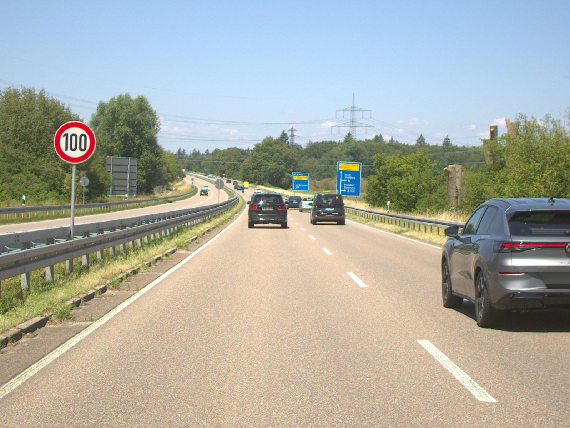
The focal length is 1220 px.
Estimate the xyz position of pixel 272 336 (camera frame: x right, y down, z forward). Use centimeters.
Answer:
(-14, 133, 1346)

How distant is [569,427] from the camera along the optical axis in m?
8.12

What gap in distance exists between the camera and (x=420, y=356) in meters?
11.7

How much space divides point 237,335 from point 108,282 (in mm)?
6550

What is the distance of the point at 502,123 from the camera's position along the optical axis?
228 feet

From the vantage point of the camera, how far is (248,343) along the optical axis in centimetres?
1274

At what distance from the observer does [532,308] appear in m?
12.9

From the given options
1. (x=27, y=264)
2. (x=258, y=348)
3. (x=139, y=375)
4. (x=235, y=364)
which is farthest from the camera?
(x=27, y=264)

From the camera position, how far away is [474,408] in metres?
8.83

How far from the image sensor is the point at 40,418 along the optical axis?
832cm

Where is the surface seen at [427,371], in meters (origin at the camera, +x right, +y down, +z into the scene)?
(1.24, 1.37, 10.68)

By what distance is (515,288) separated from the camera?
13.0 metres

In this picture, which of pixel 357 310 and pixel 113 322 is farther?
pixel 357 310

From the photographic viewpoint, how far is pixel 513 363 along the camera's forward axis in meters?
11.3

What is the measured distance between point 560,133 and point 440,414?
1538 inches

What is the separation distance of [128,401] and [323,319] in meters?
6.43

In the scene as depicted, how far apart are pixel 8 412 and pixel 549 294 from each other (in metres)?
6.28

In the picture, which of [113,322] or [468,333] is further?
[113,322]

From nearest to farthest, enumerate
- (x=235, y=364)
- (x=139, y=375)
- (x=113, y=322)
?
(x=139, y=375), (x=235, y=364), (x=113, y=322)

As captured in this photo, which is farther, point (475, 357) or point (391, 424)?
point (475, 357)

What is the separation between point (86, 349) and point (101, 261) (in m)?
12.5

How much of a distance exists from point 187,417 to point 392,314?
783 cm

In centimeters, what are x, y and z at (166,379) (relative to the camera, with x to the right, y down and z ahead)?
(-99, 138, 1021)
